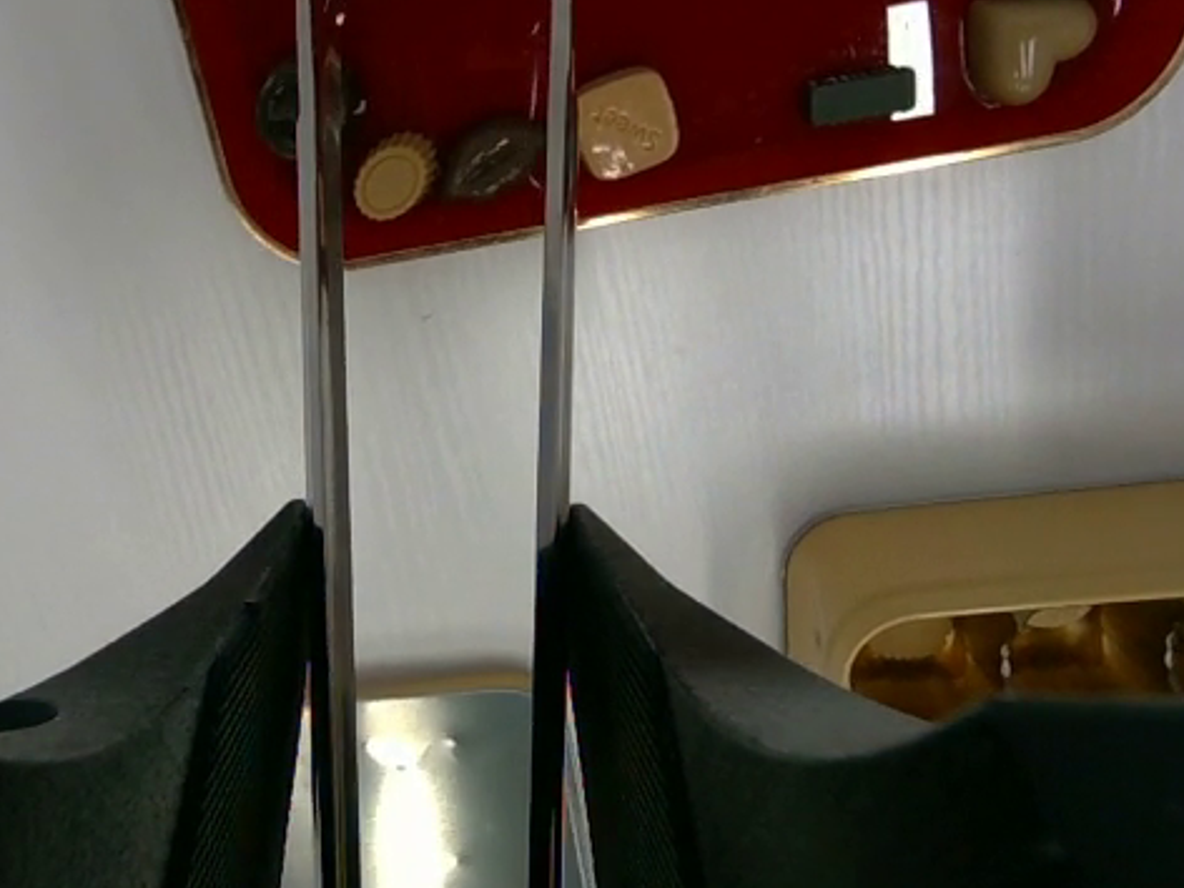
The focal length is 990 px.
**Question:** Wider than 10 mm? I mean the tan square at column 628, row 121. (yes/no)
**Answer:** yes

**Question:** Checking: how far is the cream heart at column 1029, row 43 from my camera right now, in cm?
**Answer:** 24 cm

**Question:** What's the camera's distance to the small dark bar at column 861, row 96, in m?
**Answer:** 0.25 m

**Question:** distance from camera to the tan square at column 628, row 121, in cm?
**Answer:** 25 cm

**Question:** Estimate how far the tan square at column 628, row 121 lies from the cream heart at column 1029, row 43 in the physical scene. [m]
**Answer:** 0.10 m

